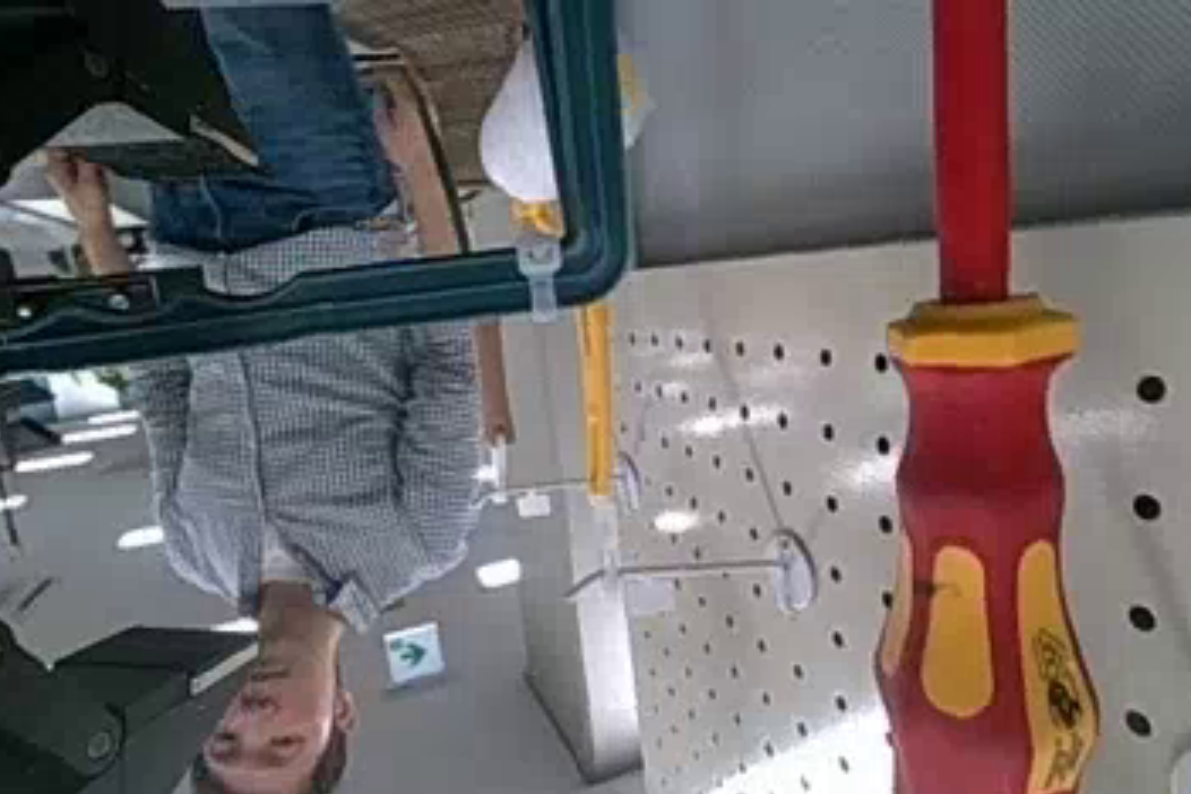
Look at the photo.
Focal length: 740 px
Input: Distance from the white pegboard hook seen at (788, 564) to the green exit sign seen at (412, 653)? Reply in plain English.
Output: The distance is about 327.0cm.
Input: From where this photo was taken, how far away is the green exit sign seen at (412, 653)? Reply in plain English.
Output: 329.7cm.
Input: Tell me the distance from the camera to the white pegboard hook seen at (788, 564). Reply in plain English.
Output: I'd estimate 31.8cm.
